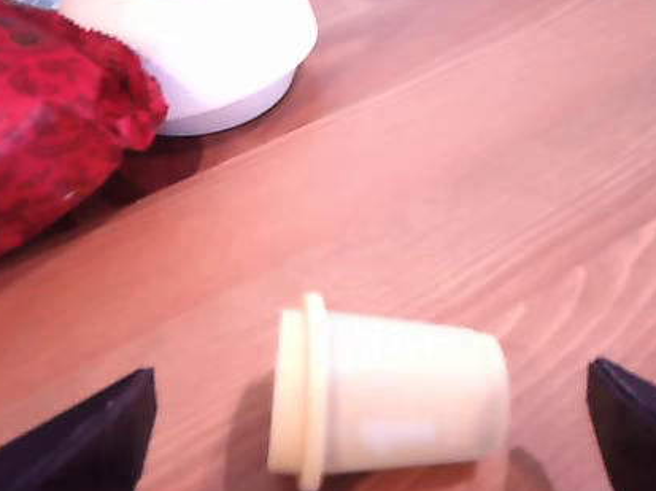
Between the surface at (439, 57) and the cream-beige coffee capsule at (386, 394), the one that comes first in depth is the cream-beige coffee capsule at (386, 394).
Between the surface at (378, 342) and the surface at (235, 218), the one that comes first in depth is the surface at (378, 342).
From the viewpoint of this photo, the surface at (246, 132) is 227 mm away.
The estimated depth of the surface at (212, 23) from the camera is 204 mm.
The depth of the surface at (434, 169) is 210 mm.
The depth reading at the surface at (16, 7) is 211 mm.
